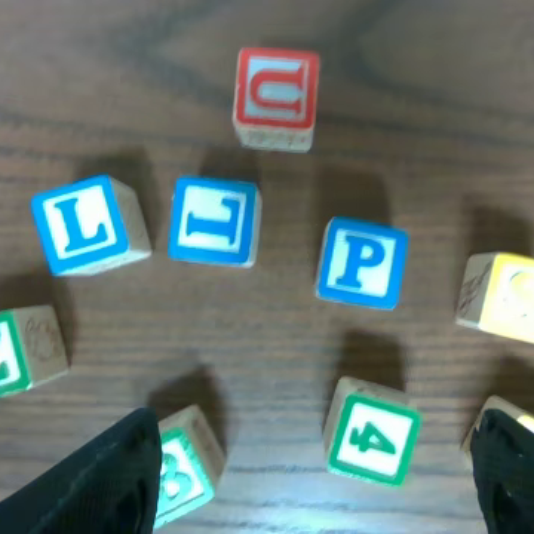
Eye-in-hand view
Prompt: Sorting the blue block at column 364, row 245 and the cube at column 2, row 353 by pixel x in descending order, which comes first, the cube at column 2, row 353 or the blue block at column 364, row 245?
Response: the blue block

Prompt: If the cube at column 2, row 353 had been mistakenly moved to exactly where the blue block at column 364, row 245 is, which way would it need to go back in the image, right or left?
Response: left

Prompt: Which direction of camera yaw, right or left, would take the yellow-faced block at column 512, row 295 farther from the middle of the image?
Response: left

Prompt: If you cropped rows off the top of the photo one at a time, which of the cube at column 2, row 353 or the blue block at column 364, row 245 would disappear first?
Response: the blue block

